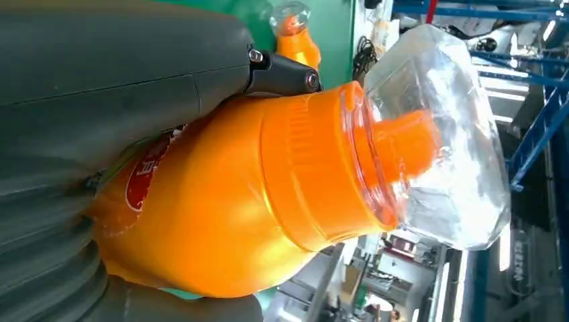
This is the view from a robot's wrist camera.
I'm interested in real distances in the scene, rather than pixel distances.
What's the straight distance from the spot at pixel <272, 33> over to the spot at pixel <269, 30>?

0.9 centimetres

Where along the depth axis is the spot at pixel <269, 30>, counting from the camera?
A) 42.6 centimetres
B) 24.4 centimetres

A

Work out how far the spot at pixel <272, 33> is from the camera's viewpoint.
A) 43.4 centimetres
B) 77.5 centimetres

A

